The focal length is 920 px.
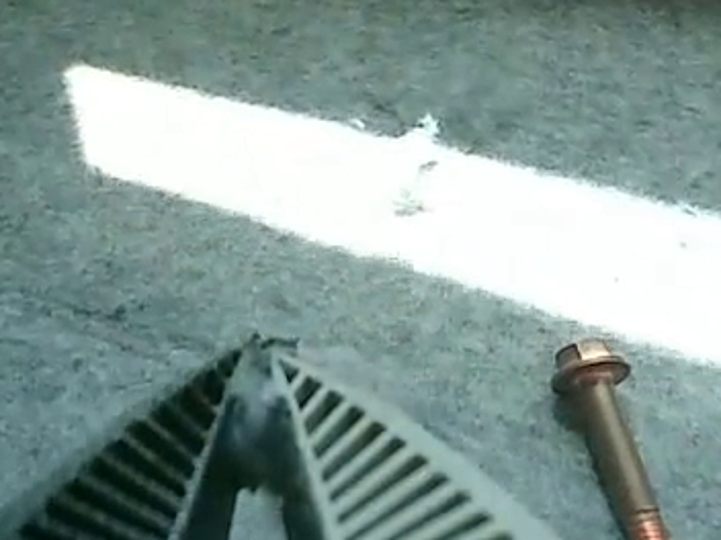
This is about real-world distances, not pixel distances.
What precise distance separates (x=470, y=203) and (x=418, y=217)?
0.018 meters

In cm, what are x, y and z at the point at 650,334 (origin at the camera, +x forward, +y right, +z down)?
(26.5, 8.1, 1.8)

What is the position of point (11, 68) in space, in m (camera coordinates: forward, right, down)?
(0.323, -0.125, -0.072)

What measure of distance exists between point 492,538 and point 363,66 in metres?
0.261

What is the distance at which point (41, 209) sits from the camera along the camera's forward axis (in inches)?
11.17

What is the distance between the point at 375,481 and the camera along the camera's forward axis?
0.099 metres

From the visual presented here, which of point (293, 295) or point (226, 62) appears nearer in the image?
point (293, 295)

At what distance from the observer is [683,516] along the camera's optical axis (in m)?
0.233

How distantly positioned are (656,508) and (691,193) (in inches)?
4.52

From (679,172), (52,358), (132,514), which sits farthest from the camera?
(679,172)

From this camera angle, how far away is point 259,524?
8.88 inches

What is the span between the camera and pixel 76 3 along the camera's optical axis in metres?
0.347

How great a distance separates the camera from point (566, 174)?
0.989 ft

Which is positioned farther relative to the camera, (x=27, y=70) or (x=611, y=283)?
(x=27, y=70)

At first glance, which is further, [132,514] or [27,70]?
[27,70]

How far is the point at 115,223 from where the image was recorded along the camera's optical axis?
0.281 m

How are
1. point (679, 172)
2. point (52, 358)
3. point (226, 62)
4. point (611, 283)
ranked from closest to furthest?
point (52, 358) → point (611, 283) → point (679, 172) → point (226, 62)

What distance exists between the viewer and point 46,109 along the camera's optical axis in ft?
1.018

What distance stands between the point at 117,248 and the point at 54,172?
0.130 ft

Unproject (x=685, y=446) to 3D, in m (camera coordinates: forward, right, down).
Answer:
(0.245, 0.083, 0.045)

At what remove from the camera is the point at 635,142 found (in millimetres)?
312

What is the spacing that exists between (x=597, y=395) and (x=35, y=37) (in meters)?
0.234
